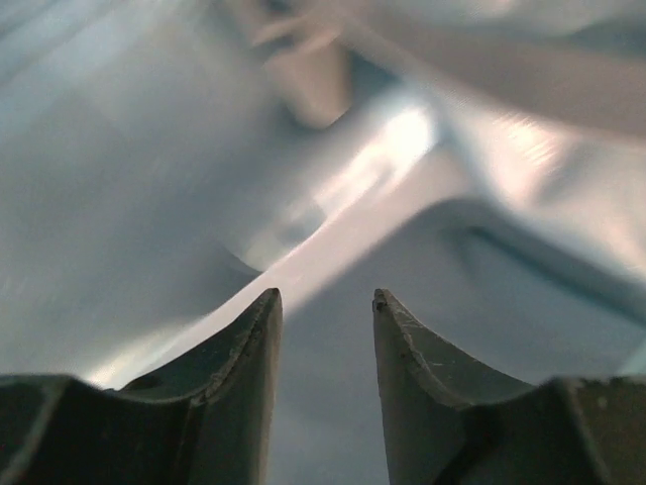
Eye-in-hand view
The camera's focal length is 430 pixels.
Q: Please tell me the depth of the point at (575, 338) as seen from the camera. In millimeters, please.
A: 198 mm
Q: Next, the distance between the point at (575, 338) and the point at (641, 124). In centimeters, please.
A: 11.6 cm
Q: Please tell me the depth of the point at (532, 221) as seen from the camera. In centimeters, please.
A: 16.8 cm
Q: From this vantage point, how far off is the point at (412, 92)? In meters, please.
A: 0.129 m
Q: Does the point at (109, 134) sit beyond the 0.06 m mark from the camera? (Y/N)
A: Y
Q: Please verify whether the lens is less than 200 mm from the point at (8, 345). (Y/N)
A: Y
